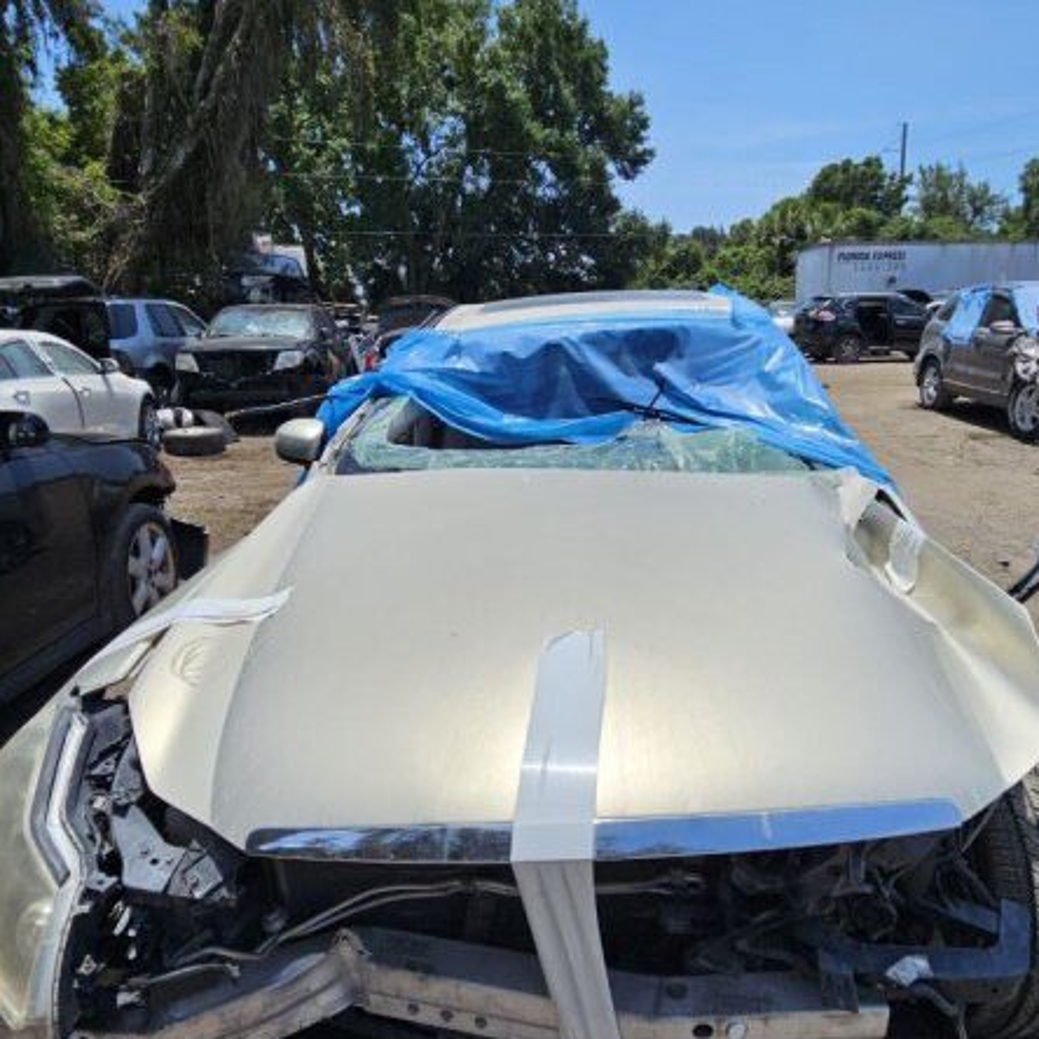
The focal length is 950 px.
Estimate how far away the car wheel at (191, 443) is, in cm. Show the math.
Edges: (161, 442), (228, 440)
Actual span ~ 29.6 cm
Span in pixels = sqrt((228 - 161)**2 + (442 - 440)**2) = 67 px
Distance from the camera = focal length * actual span / span in pixels = 950 * 29.6 / 67 = 419.7 cm
